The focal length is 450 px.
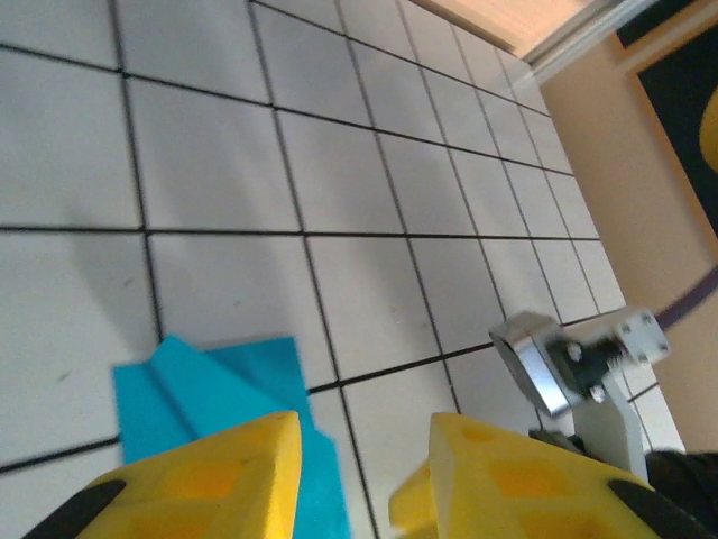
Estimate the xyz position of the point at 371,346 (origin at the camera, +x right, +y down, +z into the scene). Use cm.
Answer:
(1.0, 5.0, 29.9)

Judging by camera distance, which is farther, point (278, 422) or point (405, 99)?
point (405, 99)

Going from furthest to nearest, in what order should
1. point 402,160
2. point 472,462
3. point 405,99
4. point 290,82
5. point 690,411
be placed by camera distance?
point 690,411
point 405,99
point 402,160
point 290,82
point 472,462

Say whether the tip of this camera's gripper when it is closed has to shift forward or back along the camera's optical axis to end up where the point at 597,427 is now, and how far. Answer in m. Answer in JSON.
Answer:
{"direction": "forward", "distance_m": 0.098}

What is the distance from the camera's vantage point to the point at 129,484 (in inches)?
2.50

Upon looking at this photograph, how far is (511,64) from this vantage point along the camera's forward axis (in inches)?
25.24

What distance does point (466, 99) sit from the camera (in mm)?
513

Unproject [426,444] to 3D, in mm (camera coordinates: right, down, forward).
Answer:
(47, 116, 298)

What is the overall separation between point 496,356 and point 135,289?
287mm

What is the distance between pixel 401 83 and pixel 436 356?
27.1cm

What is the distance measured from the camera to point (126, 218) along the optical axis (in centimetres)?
22.8

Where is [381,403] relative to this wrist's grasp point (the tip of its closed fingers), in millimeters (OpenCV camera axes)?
(15, 51, 194)

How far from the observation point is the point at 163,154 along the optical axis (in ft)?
0.832

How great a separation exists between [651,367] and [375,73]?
1.655 feet

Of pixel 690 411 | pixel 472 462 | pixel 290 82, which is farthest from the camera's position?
pixel 690 411

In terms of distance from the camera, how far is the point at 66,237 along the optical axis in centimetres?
20.8

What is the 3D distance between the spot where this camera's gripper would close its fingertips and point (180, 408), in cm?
14.9

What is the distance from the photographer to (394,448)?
0.922 ft

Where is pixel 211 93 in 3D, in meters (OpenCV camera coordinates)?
(-0.096, -0.118, 0.292)

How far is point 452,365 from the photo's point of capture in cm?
34.1

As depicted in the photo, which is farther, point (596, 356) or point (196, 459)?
point (596, 356)

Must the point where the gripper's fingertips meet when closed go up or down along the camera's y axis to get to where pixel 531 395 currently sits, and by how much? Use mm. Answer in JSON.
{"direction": "down", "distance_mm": 22}

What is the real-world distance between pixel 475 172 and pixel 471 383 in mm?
227

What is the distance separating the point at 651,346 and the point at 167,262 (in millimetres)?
227

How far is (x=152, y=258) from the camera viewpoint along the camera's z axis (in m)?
0.229

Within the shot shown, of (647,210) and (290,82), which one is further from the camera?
(647,210)

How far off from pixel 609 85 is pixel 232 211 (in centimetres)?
65.0
